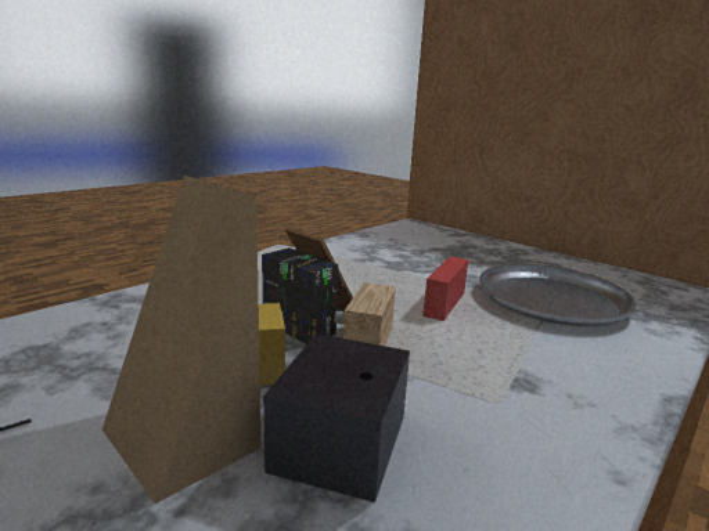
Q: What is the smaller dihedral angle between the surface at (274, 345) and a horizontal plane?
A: 90°
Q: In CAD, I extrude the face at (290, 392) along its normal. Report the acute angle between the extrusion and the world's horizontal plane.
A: 90°
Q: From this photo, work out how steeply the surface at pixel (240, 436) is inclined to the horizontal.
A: 90°
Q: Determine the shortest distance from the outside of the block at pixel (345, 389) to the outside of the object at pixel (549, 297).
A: 24.4 cm
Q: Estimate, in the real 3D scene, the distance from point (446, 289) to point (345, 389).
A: 26.4 cm
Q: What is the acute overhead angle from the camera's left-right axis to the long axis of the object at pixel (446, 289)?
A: 64°
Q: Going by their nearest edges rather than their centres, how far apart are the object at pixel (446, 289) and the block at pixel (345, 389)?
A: 19.3 cm
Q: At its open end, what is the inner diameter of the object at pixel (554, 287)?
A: 18.3 cm
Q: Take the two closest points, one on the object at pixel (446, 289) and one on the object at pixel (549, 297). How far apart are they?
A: 1.8 cm
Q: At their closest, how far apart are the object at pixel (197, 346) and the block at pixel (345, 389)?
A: 1.3 cm
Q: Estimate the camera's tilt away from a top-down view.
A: 71°
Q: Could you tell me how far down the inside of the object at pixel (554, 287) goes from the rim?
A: 1.5 cm
